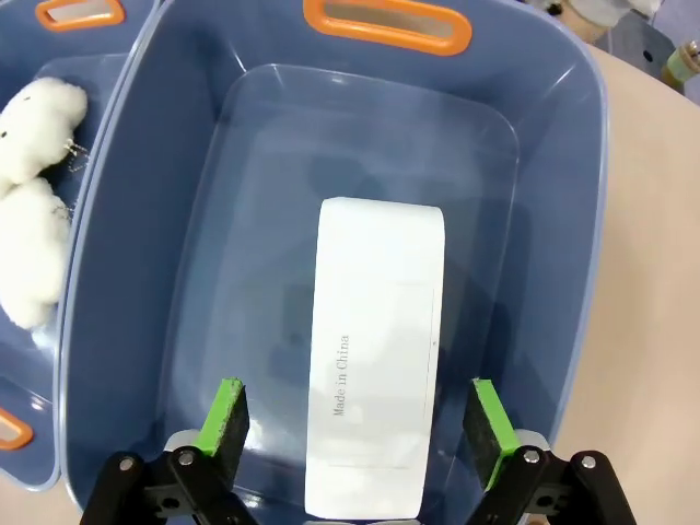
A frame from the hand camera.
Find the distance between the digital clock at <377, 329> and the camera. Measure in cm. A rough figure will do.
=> 14 centimeters
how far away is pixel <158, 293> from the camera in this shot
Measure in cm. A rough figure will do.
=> 20 centimeters
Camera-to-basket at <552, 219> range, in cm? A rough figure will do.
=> 16 centimeters
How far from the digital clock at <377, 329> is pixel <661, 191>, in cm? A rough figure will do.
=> 23 centimeters
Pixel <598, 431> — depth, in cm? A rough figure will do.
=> 21 centimeters
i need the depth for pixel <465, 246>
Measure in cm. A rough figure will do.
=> 21 centimeters
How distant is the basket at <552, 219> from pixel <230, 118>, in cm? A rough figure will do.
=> 19 centimeters
